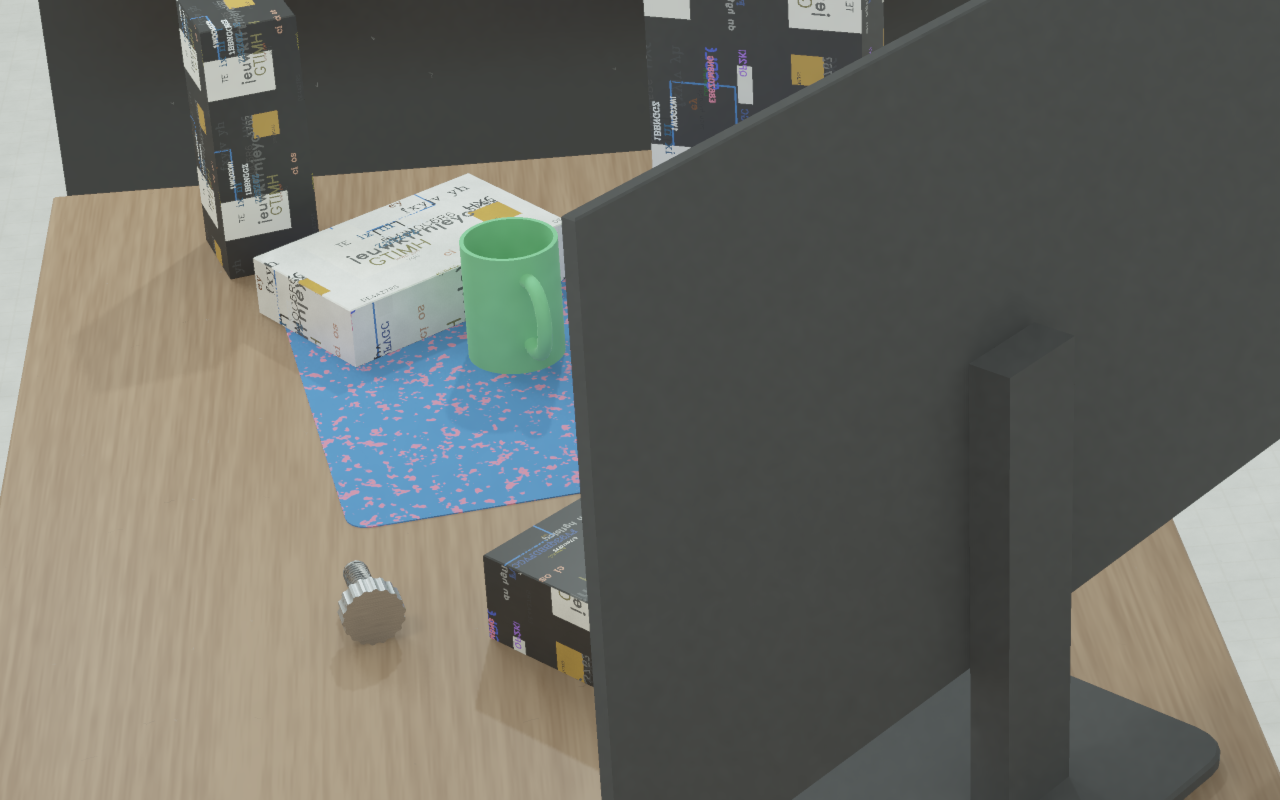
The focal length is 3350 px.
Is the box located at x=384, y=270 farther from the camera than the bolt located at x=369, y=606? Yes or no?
yes
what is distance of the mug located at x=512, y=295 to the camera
7.3 feet
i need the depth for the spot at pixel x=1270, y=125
6.0 feet
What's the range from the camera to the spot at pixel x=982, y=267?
5.4 feet
